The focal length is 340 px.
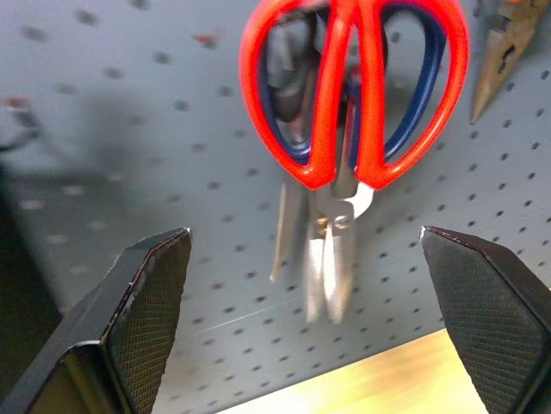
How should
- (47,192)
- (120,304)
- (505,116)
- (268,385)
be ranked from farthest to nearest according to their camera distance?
(268,385) > (505,116) > (47,192) > (120,304)

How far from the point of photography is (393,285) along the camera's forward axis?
0.897 feet

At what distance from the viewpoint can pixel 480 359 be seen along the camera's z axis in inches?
2.99

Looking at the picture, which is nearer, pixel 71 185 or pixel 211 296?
pixel 71 185

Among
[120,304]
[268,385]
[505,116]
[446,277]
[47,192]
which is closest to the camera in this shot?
[120,304]

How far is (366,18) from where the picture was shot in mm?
93

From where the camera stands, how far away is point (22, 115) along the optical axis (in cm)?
15.2

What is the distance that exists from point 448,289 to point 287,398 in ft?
0.80

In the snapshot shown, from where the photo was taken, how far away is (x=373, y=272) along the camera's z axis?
0.848 feet

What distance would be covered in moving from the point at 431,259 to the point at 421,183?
0.451 ft

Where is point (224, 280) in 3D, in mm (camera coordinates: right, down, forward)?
(-34, 48, 226)

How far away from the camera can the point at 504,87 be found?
0.20m

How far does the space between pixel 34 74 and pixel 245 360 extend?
232 mm

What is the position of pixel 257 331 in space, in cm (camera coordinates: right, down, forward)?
(-1.3, 9.4, 25.9)

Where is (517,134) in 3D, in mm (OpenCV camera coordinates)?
(165, -50, 227)

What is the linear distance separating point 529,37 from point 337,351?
0.856 ft

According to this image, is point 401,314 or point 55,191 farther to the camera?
point 401,314

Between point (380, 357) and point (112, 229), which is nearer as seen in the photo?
point (112, 229)

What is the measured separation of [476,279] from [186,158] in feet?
0.48

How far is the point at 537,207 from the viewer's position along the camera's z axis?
0.27m

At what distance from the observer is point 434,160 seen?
8.60 inches

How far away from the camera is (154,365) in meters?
0.07

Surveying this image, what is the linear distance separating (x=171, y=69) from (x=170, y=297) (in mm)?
120
